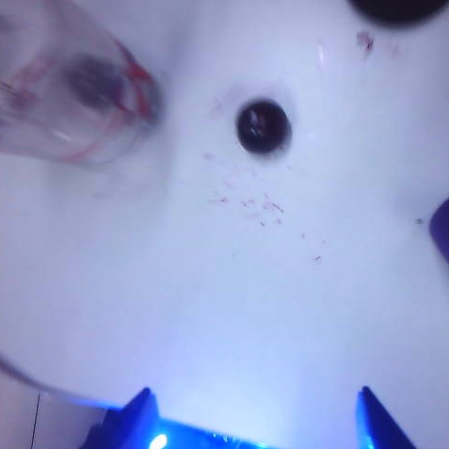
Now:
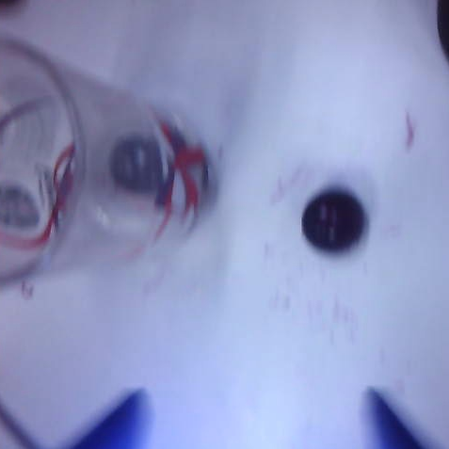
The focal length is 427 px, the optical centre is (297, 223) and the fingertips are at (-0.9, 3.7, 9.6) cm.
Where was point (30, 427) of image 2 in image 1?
out of view
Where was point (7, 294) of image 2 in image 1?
out of view
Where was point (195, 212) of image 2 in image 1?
[143, 124]
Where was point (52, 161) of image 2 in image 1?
[15, 74]
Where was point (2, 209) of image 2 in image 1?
out of view
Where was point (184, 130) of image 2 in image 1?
[134, 55]
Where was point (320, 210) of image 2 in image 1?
[251, 115]
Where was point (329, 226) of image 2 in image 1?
[259, 128]
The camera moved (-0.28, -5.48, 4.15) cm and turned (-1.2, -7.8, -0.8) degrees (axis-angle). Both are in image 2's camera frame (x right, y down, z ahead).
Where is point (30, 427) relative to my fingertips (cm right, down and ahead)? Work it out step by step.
Same point in image 1: out of view, so can't triangulate
Depth by eye ≈ 25.1 cm
Right of the camera = (x - centre x) * depth / focal length = (30 - 297) * 25.1 / 427 = -15.7 cm
Down from the camera = (y - centre y) * depth / focal length = (427 - 223) * 25.1 / 427 = 12.0 cm
From the fingertips = (right, down, depth) - fingertips = (-15.7, 12.0, 25.1) - (-0.9, 3.7, 9.6) = (-14.8, 8.3, 15.5) cm
Is that point where the fingertips would close? no
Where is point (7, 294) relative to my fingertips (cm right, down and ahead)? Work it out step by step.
Same point in image 1: out of view, so can't triangulate
Depth by eye ≈ 25.6 cm
Right of the camera = (x - centre x) * depth / focal length = (7 - 297) * 25.6 / 427 = -17.4 cm
Down from the camera = (y - centre y) * depth / focal length = (294 - 223) * 25.6 / 427 = 4.3 cm
From the fingertips = (right, down, depth) - fingertips = (-17.4, 4.3, 25.6) - (-0.9, 3.7, 9.6) = (-16.5, 0.6, 16.0) cm
Is that point where the fingertips would close? no
